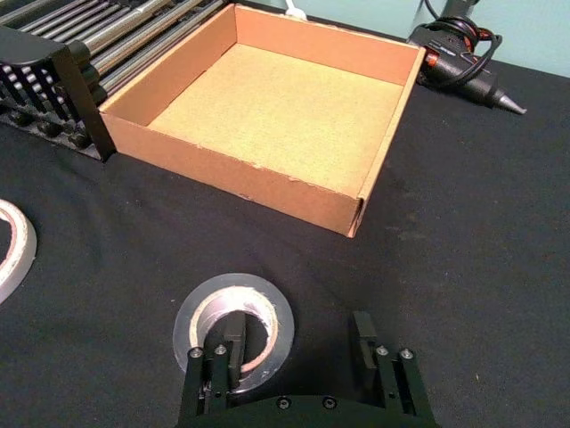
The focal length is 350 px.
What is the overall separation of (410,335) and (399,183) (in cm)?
11.7

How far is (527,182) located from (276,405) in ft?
0.84

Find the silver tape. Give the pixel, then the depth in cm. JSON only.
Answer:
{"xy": [189, 324], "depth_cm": 18.6}

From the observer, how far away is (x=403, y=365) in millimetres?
152

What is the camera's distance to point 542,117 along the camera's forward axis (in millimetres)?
319

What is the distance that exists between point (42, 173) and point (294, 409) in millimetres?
259

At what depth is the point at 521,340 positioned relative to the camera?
194 mm

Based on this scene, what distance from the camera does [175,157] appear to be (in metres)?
0.25

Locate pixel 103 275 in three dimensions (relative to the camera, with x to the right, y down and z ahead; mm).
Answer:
(-112, 35, 214)

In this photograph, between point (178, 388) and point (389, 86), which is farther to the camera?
point (389, 86)

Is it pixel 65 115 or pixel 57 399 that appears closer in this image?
pixel 57 399

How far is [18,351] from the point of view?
186 mm

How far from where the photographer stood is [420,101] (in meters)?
0.33

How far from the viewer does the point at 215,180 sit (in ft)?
0.83

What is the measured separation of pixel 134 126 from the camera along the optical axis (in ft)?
0.80

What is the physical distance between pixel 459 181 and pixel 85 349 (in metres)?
0.27

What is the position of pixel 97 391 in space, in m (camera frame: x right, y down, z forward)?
(-0.095, 0.087, 0.175)

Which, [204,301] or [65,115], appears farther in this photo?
[65,115]
